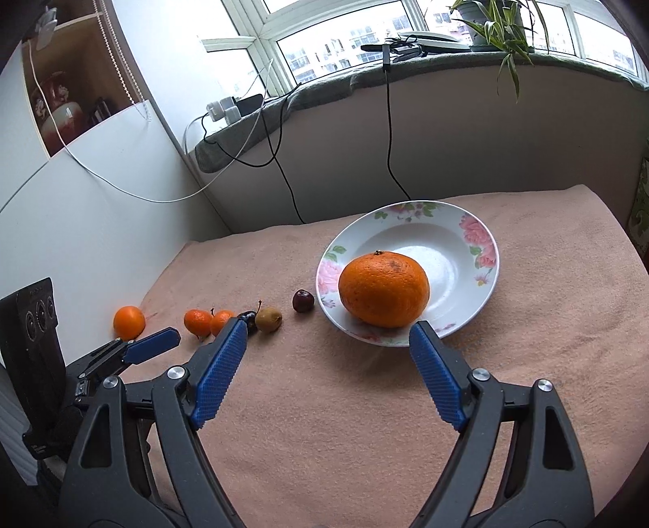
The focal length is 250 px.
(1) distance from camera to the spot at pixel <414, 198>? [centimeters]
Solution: ~46.2 centimeters
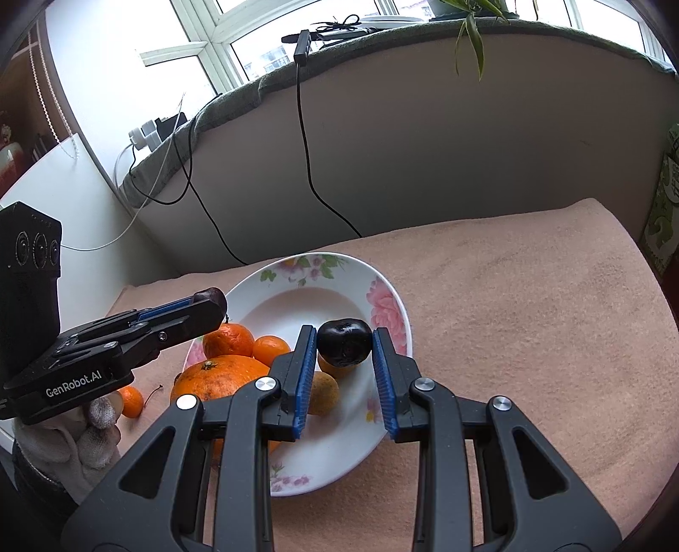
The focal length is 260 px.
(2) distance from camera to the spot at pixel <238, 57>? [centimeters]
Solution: ~81.1 centimeters
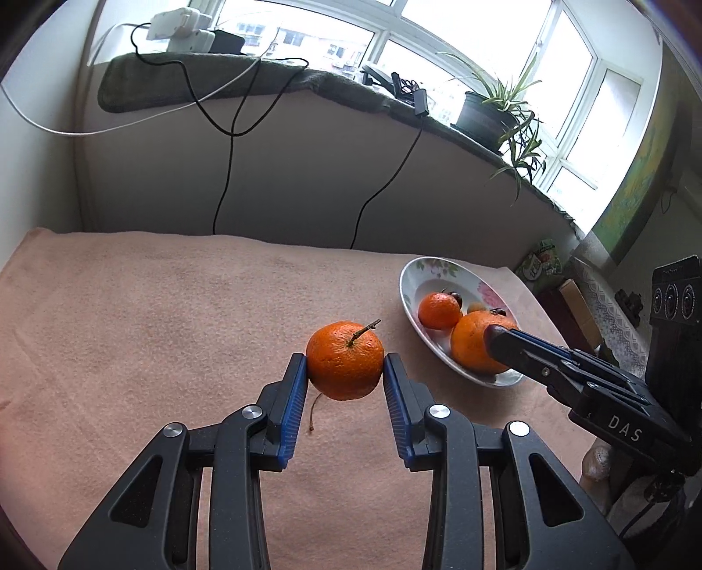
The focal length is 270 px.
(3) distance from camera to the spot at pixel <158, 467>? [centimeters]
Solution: ~5.0 centimeters
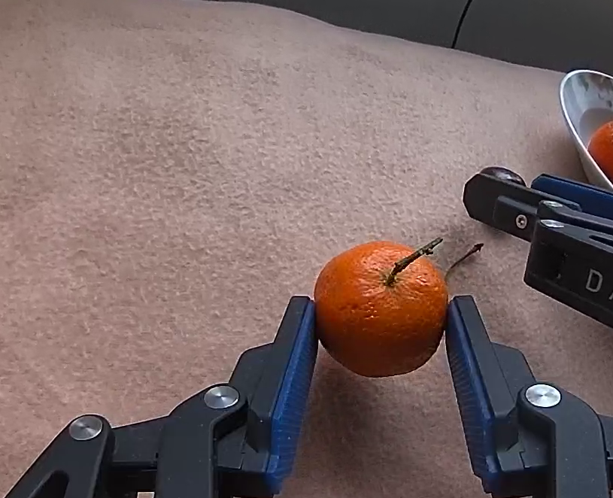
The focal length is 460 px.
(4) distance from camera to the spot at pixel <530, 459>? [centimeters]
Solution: ~6.6 centimeters
